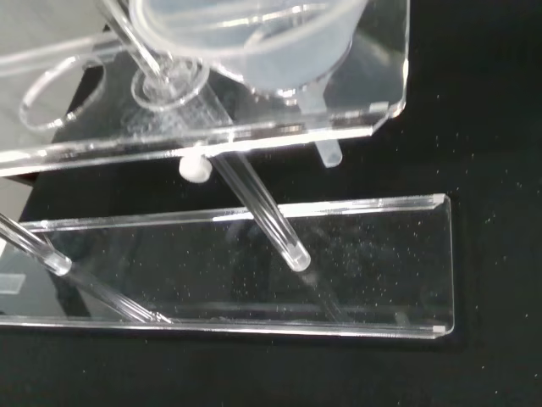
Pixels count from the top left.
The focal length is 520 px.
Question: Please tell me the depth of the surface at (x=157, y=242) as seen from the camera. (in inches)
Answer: Somewhere near 16.6 in.

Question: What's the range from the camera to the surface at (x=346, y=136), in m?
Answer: That's 0.181 m.

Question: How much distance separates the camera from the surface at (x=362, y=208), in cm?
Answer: It's 37.0 cm away.

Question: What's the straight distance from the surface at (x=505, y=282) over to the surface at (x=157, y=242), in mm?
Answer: About 258 mm.

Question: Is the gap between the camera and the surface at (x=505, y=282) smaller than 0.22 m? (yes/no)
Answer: No

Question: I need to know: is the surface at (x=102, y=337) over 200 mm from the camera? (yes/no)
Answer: Yes

